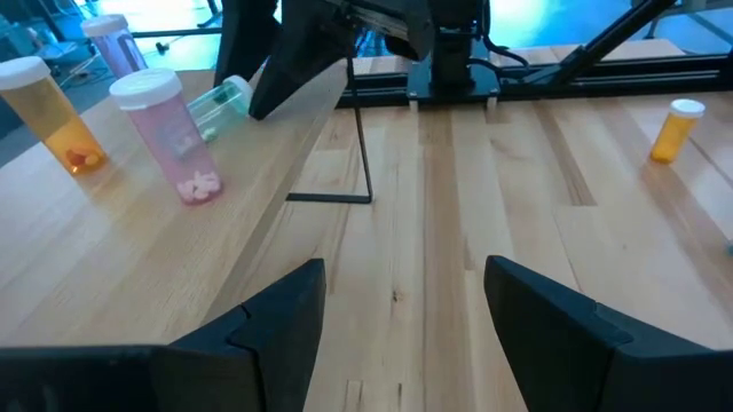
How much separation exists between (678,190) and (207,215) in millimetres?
425

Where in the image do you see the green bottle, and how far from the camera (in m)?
(223, 102), 0.230 m

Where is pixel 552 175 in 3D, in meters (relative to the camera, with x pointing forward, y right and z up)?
(0.398, 0.196, 0.037)

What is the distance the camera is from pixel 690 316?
0.27m

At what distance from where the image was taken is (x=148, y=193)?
19.4 cm

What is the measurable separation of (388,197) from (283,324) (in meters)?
0.34

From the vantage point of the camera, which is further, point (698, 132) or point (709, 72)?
point (709, 72)

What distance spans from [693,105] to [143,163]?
478 mm

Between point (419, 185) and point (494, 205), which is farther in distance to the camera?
point (419, 185)

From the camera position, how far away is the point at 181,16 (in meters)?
3.85

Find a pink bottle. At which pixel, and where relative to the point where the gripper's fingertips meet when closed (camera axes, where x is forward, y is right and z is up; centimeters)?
[172, 136], offset (5.5, -9.8, 5.2)

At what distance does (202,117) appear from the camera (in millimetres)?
218

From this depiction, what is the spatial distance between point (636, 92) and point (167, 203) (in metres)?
0.57

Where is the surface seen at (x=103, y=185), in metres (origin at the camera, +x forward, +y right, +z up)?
(0.205, -0.149, 0.013)

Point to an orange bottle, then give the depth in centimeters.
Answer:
[676, 129], 37.1 centimeters

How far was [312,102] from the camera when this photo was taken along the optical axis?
251 mm

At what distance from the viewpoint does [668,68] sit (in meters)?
0.51

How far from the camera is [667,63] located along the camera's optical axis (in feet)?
1.68

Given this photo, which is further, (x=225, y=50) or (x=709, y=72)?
(x=709, y=72)

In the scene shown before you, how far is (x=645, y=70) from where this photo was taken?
1.700 feet
